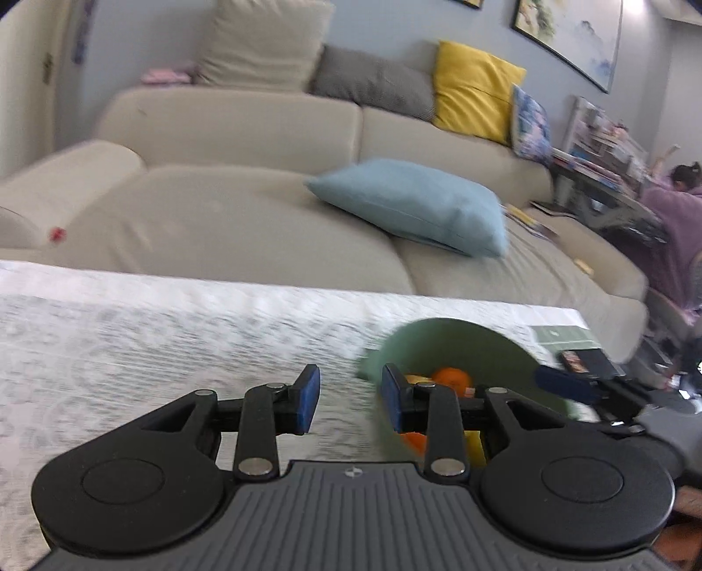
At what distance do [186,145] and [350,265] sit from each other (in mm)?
808

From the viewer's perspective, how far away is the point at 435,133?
1.140m

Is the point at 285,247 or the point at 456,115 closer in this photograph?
the point at 285,247

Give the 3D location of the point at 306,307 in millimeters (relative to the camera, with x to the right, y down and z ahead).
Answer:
(-62, 18, 441)

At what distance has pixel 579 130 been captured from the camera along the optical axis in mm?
1319

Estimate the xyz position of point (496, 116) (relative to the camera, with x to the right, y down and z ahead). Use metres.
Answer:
(0.624, -0.764, 1.168)

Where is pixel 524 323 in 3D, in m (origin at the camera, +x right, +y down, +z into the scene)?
(0.309, 0.054, 0.531)

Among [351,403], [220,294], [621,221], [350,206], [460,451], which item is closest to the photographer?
[460,451]

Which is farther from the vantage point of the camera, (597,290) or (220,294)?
(597,290)

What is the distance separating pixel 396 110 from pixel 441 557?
1.304 metres

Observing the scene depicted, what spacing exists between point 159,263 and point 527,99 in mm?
1515

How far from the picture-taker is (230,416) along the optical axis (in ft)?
0.305

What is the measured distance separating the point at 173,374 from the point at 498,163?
4.556 ft

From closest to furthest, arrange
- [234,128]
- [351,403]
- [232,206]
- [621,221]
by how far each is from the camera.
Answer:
[351,403] → [232,206] → [234,128] → [621,221]

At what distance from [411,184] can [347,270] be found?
278 mm

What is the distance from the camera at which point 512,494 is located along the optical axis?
0.045 metres

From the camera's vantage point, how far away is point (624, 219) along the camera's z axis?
42.87 inches

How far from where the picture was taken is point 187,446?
2.44 inches

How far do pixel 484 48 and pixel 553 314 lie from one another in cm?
127.4

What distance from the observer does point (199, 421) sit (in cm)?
7.7

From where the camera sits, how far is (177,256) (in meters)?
0.477

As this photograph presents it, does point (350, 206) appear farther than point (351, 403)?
Yes

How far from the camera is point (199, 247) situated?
0.506 meters
